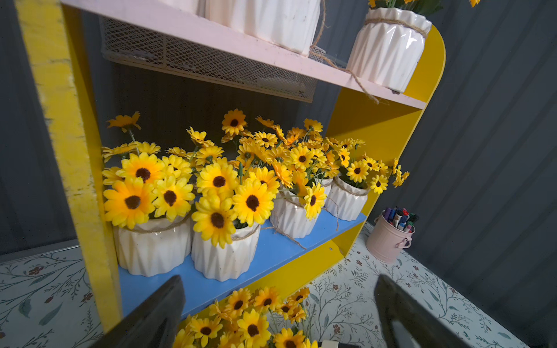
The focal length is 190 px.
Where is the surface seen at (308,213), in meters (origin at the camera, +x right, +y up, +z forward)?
(0.032, -0.040, 0.211)

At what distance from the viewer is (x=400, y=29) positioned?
23.9 cm

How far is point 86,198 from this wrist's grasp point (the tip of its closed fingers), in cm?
11.8

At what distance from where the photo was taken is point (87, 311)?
1.026 ft

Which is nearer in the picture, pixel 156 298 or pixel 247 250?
pixel 156 298

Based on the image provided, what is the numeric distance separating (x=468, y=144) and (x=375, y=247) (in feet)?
1.26

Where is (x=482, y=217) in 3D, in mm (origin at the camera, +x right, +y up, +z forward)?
(581, -117, 554)

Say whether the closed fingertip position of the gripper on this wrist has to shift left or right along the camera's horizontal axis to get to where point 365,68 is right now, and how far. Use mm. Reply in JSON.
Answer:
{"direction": "right", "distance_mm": 118}

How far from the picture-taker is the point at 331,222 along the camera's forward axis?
1.425 feet

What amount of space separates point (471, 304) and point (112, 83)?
38.31 inches

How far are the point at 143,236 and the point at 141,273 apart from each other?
55 mm

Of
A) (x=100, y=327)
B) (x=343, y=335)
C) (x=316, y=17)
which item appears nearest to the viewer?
(x=316, y=17)

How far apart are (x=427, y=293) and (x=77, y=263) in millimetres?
811

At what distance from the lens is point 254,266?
0.962 ft

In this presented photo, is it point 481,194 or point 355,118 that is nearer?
point 355,118

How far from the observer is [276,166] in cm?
21.5

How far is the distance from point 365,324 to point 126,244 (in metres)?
0.46

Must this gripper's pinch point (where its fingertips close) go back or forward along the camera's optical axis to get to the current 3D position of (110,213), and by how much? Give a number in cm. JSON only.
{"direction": "forward", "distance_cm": 5.3}

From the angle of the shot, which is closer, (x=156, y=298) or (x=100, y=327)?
(x=156, y=298)

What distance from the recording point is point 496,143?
519 mm

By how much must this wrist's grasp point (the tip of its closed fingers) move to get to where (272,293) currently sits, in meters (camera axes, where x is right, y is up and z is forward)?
(-0.008, -0.100, 0.166)

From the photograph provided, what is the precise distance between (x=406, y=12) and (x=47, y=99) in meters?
0.33

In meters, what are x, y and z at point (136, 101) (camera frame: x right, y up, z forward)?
(-0.277, 0.132, 0.380)

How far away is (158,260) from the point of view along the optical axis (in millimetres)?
235

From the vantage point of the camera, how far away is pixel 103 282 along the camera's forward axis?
142 mm

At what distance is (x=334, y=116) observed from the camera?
0.54m

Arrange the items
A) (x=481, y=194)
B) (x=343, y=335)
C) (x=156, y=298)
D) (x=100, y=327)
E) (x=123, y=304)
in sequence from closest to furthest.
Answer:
(x=156, y=298) → (x=123, y=304) → (x=100, y=327) → (x=343, y=335) → (x=481, y=194)
